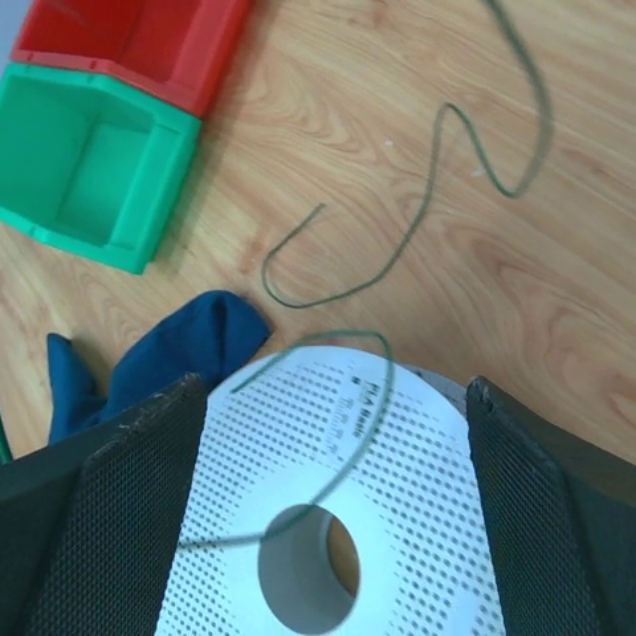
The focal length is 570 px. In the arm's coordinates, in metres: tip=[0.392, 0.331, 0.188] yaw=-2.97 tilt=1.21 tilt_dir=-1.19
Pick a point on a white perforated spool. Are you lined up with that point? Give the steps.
White perforated spool: at (424, 530)
Going straight down, the gripper lands at: (498, 435)
Gap right in the picture ≈ -0.015 m
Gap up in the picture ≈ -0.042 m
Picture right, in the arm's axes = (cos(yaw), sin(yaw)) = (cos(-2.97), sin(-2.97)) = (-0.985, -0.171)
Picture up, in the arm's axes = (-sin(yaw), cos(yaw)) = (0.171, -0.985)
Move = gap right × picture right + gap up × picture up = -0.015 × (-0.985, -0.171) + (-0.042) × (0.171, -0.985) = (0.008, 0.044) m
Goal = tip + move = (0.392, 0.331) + (0.008, 0.044) = (0.400, 0.375) m
Distance to move = √(0.008² + 0.044²) = 0.045 m
Lined up (within 0.02 m)? 0.045 ≥ 0.02, so no
